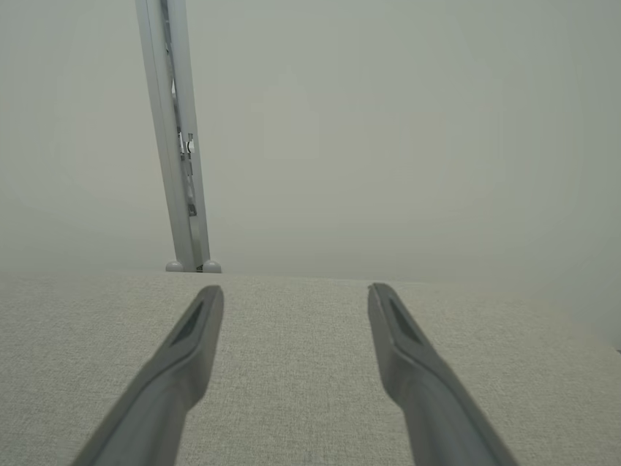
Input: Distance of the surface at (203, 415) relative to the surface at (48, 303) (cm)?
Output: 25.0
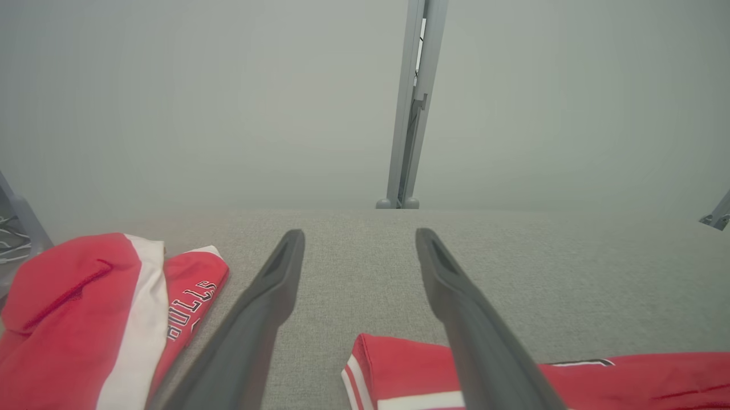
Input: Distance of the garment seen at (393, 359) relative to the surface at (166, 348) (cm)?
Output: 17.1
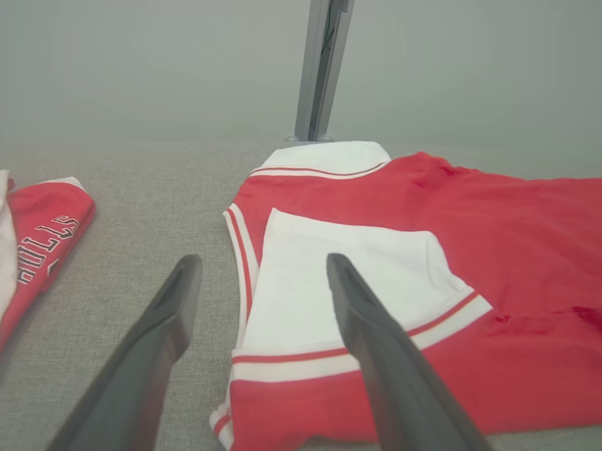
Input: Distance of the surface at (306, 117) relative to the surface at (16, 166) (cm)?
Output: 51.1
